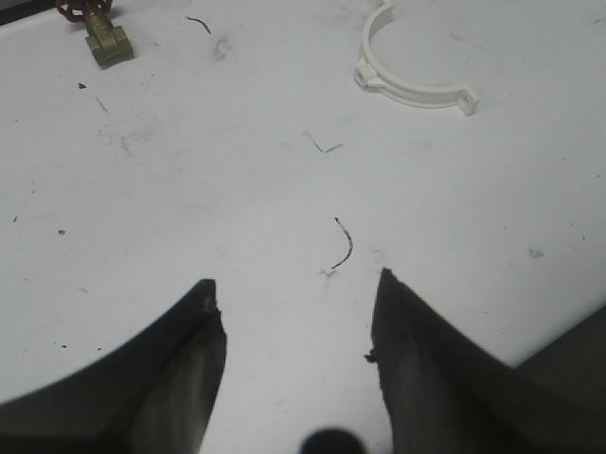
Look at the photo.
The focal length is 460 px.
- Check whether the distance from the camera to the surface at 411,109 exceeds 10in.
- Yes
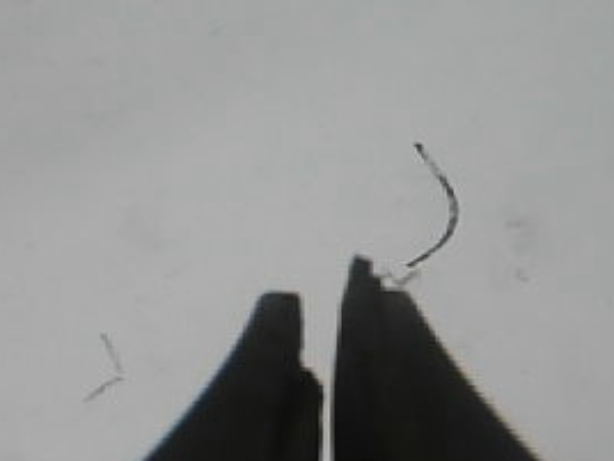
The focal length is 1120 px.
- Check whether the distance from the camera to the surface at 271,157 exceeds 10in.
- Yes
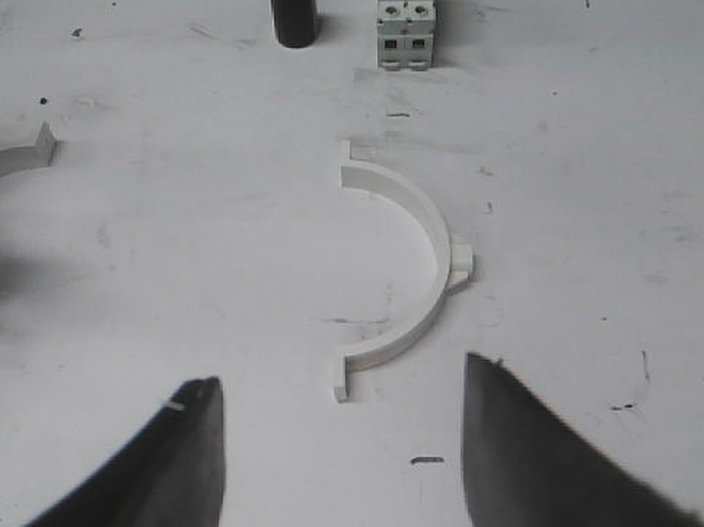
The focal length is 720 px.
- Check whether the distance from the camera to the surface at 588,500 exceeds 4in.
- No
